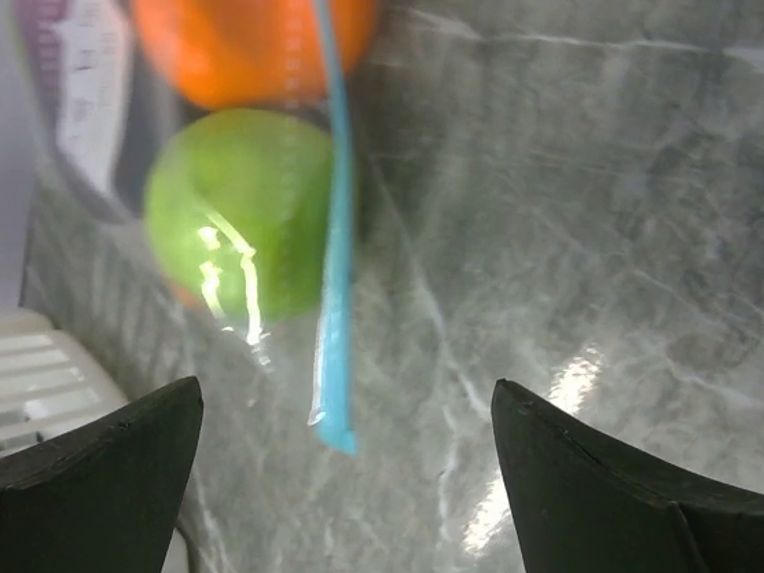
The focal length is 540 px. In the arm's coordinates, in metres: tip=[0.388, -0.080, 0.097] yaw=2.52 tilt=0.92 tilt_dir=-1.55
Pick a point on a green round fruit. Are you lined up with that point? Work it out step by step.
Green round fruit: pixel (238, 191)
Spot straight below the gripper: (483, 343)
Offset right in the picture ≈ -0.045 m
Offset up in the picture ≈ 0.056 m
Picture right, in the arm's axes = (cos(yaw), sin(yaw)) = (cos(2.52), sin(2.52)) = (-0.813, 0.582)
Picture up, in the arm's axes = (-sin(yaw), cos(yaw)) = (-0.582, -0.813)
Move = offset right × picture right + offset up × picture up = -0.045 × (-0.813, 0.582) + 0.056 × (-0.582, -0.813) = (0.004, -0.072) m
Target = tip + move = (0.388, -0.080) + (0.004, -0.072) = (0.392, -0.152) m
Distance to move = √(0.004² + (-0.072)²) = 0.072 m
Lined up (within 0.02 m)? 0.072 ≥ 0.02, so no
